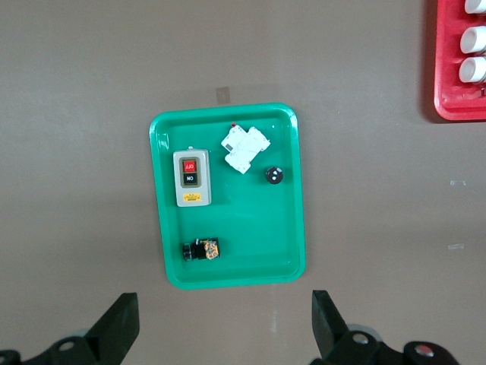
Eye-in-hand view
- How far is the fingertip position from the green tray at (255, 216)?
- 40.3cm
